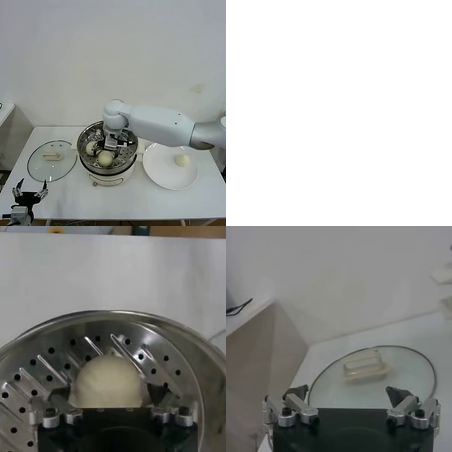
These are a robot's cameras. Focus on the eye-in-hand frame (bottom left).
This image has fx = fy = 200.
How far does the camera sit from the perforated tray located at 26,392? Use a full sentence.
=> Judging by eye, the perforated tray located at 26,392 is 212mm from the camera.
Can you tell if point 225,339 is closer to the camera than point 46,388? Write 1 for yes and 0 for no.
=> 0
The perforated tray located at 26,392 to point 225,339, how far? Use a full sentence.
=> In the real scene, the perforated tray located at 26,392 and point 225,339 are separated by 409mm, point to point.
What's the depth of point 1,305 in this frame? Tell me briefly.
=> In this image, the depth of point 1,305 is roughly 328mm.
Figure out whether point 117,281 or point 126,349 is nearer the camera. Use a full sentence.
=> Comparing point 126,349 and point 117,281, the smaller distance from the camera belongs to point 126,349.
